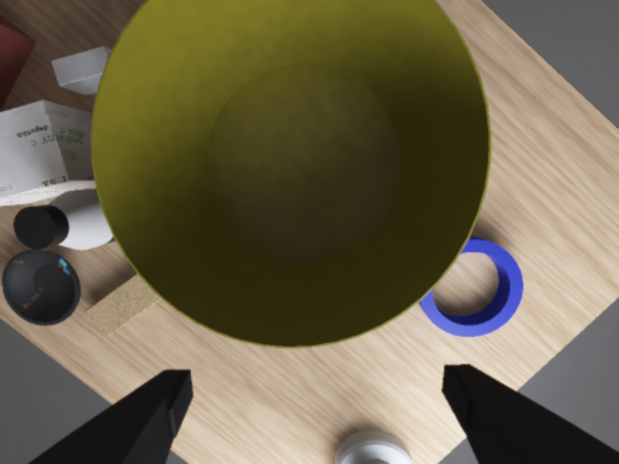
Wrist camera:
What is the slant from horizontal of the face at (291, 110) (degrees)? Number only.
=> 0
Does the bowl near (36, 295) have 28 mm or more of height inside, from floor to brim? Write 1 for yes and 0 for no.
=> 0
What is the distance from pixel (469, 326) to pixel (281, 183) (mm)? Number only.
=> 241
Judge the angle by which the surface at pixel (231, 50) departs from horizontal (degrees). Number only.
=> 75
